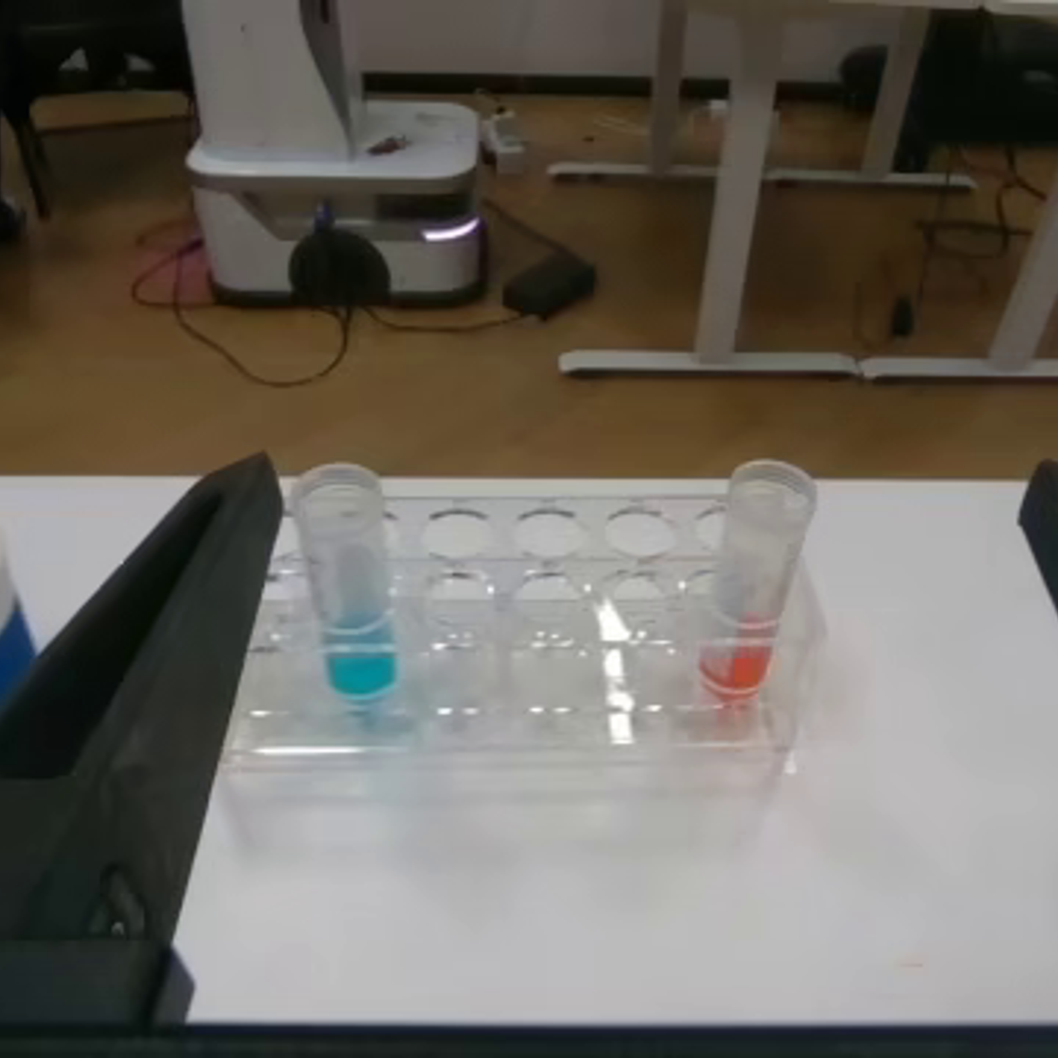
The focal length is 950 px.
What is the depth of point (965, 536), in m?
0.493
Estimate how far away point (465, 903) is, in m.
0.337
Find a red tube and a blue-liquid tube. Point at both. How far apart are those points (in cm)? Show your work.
Red tube: pixel (756, 583), depth ≈ 33.8 cm
Blue-liquid tube: pixel (351, 589), depth ≈ 33.2 cm
Offset in the image plane ≈ 14.3 cm
Depth offset = 33.8 - 33.2 = 0.6 cm
Total distance = √(offset in the image plane² + depth offset²) = √(14.3² + 0.6²) = 14.3 cm
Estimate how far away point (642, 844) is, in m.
0.357
